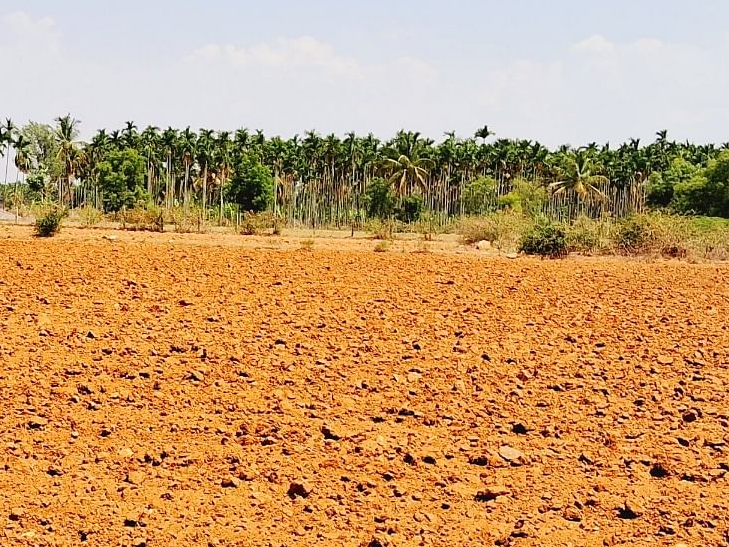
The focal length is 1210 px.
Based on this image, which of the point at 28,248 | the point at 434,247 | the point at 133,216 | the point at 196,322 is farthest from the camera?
the point at 133,216

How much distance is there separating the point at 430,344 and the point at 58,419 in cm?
351

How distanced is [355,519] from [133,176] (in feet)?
196

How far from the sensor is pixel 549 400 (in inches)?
367

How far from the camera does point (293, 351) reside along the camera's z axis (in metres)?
10.2

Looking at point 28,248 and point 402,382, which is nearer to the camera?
point 402,382

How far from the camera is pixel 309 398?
9.07 meters

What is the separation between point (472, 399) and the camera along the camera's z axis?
9225 millimetres

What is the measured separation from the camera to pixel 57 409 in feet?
28.0

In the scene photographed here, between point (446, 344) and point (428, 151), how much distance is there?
69026mm

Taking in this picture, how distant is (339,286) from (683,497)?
5.65m

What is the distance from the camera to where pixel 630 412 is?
30.0ft

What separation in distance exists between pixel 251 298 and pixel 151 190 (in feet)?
201

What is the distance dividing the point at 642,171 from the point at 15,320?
73.2 meters

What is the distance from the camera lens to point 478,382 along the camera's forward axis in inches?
378

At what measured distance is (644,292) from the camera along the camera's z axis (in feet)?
44.8

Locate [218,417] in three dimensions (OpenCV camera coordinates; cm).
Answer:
(-104, 102, 856)

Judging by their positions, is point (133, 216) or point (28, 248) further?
point (133, 216)

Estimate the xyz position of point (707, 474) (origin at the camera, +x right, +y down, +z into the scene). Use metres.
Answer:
(2.11, 1.27, 8.07)

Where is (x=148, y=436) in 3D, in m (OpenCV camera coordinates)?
(-1.47, 1.11, 8.16)

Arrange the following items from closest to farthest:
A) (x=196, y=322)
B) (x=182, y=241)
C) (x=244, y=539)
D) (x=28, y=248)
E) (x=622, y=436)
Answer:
(x=244, y=539) → (x=622, y=436) → (x=196, y=322) → (x=28, y=248) → (x=182, y=241)

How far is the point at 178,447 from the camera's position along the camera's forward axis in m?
8.02

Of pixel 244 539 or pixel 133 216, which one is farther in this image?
pixel 133 216
